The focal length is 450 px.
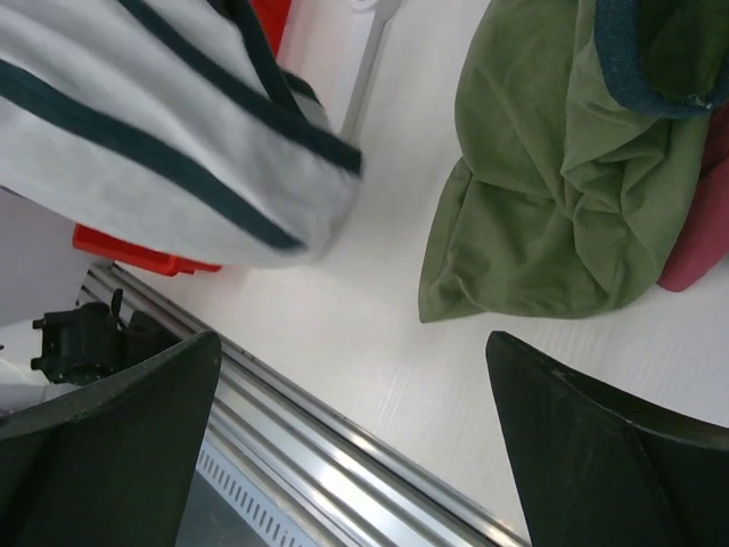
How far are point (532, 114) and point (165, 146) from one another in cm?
24.5

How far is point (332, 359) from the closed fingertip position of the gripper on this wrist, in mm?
313

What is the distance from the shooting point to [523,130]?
32.2 centimetres

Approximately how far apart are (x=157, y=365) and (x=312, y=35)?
22.01 inches

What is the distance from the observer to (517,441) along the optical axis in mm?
122

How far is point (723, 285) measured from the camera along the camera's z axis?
0.922 feet

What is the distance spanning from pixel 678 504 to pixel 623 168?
0.813 ft

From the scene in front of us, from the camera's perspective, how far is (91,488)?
3.04 inches

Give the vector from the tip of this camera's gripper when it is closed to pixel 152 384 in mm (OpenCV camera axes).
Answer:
(-44, 4, -50)

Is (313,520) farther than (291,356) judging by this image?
No

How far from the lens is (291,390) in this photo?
1.578 feet

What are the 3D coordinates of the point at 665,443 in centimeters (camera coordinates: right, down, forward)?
(4.4, 2.4, 6.4)

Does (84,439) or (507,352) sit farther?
(507,352)

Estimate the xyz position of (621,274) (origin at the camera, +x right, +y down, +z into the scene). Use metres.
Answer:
(0.172, -0.002, 0.297)

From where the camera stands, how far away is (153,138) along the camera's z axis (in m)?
0.223

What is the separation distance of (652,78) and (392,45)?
1.163ft

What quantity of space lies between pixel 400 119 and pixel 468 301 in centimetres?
20.9

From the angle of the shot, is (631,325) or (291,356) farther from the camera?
(291,356)

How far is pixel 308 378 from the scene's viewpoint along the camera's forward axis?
0.467 metres

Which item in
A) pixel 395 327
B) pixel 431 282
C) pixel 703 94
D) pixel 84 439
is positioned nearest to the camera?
pixel 84 439

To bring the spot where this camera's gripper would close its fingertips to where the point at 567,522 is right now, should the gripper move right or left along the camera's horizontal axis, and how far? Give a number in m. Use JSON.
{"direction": "right", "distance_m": 0.046}

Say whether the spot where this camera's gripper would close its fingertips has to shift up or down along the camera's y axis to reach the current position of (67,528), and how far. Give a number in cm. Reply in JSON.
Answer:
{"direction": "down", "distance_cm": 2.0}

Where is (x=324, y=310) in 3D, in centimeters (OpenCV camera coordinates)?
(-4.3, 3.5, 47.2)

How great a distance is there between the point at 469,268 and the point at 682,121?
0.569 feet

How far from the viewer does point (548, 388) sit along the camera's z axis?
10.3 centimetres

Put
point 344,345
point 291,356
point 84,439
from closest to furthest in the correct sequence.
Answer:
1. point 84,439
2. point 344,345
3. point 291,356

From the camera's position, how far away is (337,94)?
48.9 cm
